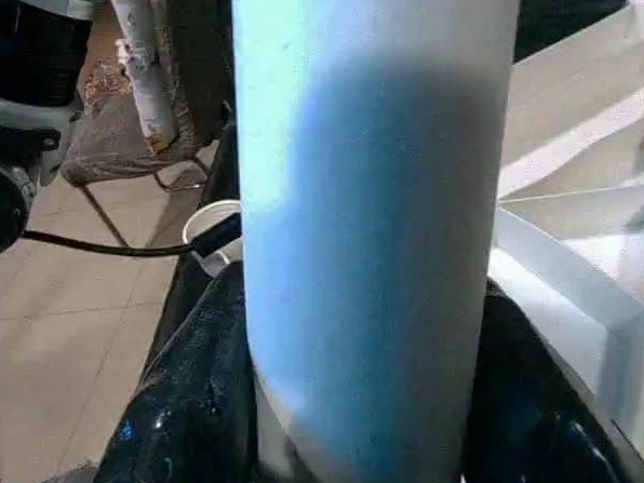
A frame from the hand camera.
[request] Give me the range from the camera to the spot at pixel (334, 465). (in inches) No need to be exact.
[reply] 3 inches.
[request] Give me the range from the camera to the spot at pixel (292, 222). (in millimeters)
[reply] 63 millimeters.
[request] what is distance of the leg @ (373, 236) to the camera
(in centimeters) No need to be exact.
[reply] 6 centimeters.
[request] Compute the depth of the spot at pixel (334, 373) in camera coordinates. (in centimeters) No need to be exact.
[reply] 7 centimeters.
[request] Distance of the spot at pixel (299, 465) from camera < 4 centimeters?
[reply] No.
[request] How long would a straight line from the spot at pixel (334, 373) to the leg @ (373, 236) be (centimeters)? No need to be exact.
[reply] 2 centimeters.
